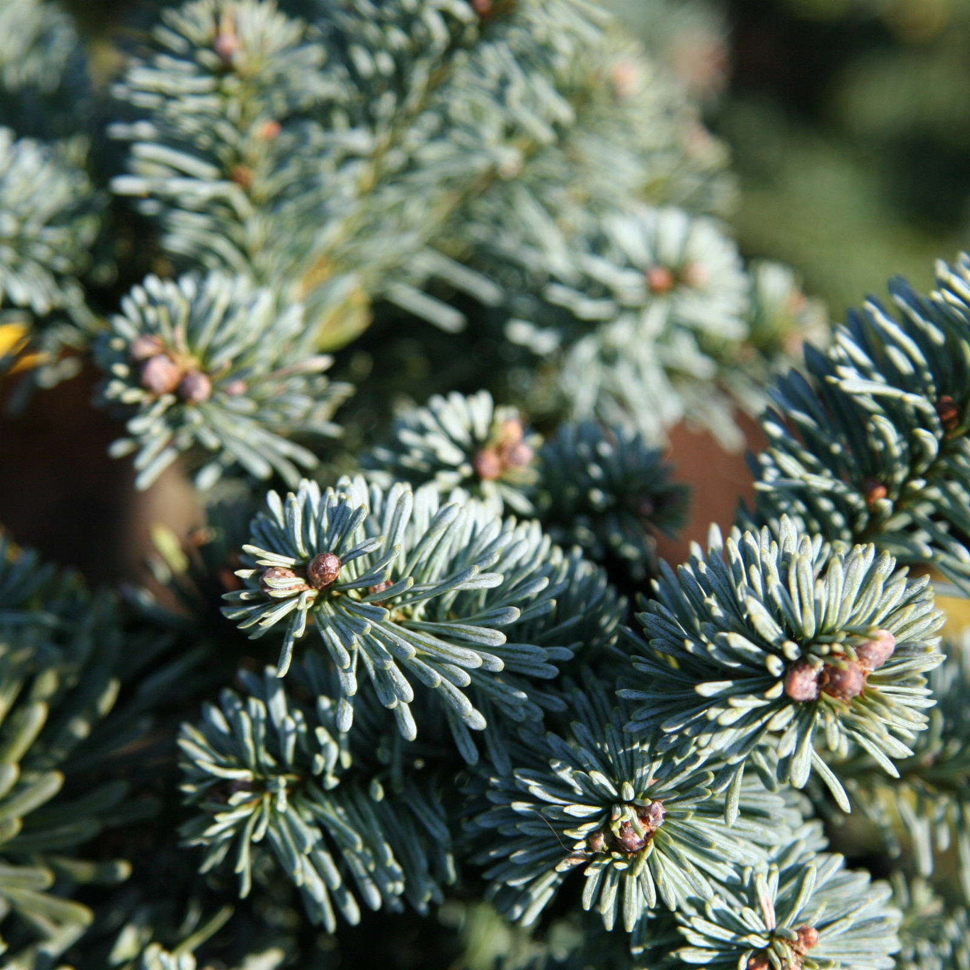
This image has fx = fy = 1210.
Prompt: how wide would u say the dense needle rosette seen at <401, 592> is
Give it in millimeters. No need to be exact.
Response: 32 millimeters

